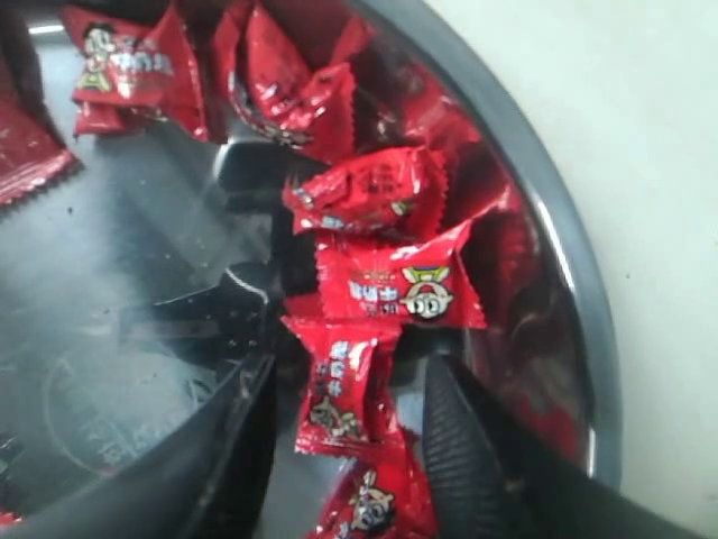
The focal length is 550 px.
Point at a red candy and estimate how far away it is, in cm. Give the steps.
Pixel: (410, 283)
Edge pixels: (320, 287), (465, 275)
Apparent size = sqrt((465 - 320)^2 + (287 - 275)^2) = 145 px
Physical size: about 3.7 cm
Depth = focal length * physical size / apparent size = 550 * 3.7 / 145 = 14.0 cm
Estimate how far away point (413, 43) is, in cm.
10.5
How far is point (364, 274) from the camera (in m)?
0.132
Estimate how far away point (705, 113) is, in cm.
14.9
